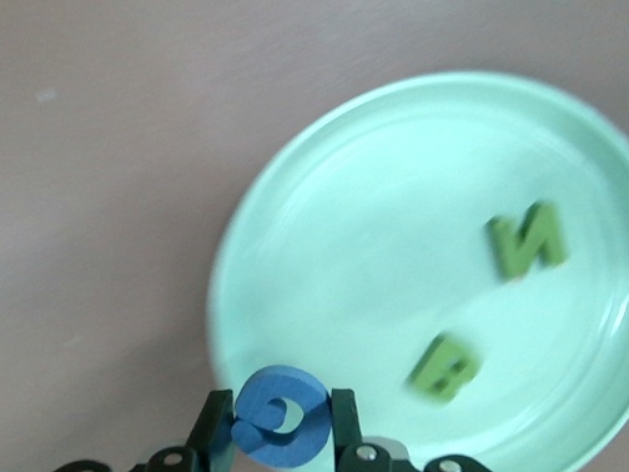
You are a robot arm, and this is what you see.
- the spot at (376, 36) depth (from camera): 0.202 meters
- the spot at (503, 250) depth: 0.216 meters
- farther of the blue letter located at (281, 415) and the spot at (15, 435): the spot at (15, 435)
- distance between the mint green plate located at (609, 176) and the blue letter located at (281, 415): 0.166 meters
